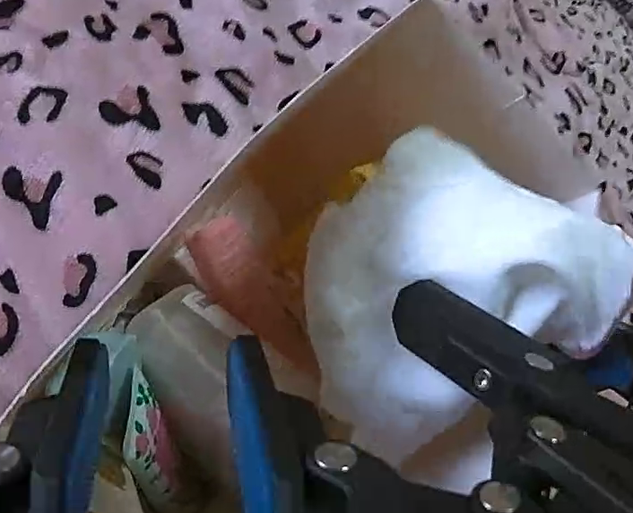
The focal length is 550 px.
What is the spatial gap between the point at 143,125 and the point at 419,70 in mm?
198

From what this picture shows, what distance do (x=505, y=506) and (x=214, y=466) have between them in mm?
161

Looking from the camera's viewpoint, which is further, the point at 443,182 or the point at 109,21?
the point at 109,21

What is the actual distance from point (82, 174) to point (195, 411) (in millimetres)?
164

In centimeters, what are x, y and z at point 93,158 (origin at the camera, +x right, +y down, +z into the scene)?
(-12.8, -5.7, 29.8)

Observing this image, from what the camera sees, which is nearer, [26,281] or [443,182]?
[443,182]

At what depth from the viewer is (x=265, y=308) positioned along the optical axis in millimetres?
230

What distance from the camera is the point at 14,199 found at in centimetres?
27.1

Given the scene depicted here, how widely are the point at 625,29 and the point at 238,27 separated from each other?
2.874 ft

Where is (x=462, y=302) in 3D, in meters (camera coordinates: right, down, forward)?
(0.036, 0.011, 0.130)

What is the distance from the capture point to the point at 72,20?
1.016 ft

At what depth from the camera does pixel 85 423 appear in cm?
8.9

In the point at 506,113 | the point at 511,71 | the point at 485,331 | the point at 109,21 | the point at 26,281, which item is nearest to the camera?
the point at 485,331

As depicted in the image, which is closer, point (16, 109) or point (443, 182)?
point (443, 182)

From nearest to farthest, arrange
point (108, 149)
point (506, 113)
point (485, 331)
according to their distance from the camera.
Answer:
1. point (485, 331)
2. point (506, 113)
3. point (108, 149)

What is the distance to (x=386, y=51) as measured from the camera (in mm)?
179

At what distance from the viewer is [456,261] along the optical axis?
0.13 metres

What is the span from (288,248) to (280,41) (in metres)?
0.23

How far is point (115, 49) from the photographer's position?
12.75 inches

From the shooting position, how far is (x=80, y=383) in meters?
0.10

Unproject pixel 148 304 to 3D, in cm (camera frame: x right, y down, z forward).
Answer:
(-6.6, 2.0, 21.3)

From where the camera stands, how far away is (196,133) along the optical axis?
341 mm

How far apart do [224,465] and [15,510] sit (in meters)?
0.15
